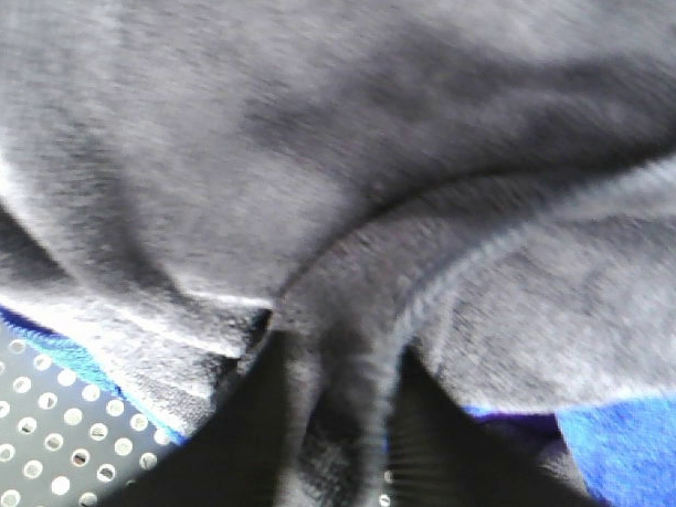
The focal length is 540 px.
Give me the range from the camera to the blue cloth seen at (626,451). Measure in cm. Answer in JSON. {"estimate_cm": 14.8}
is the surface at (253,252) nearer to camera compared to the grey perforated basket seen at (35,451)
Answer in JSON. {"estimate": true}
What's the depth of the dark charcoal-grey fuzzy towel seen at (313,151) in this frame? Measure in cm. Answer in JSON. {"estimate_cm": 10.1}
How far away from the viewer does the surface at (191,274) sit? Measure in cm. Answer in JSON. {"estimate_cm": 12.4}
Pick the farther one: the surface at (141,398) or the surface at (170,23). Answer in JSON. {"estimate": "surface at (141,398)"}
The surface at (366,141) — depth? Measure in cm. Answer in JSON. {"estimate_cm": 9.9}
Estimate depth: the surface at (354,193). Measure in cm. Answer in JSON. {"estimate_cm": 10.3}
From the camera, how far is the surface at (264,214)? Measure in cm. Answer in JSON. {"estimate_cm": 11.1}
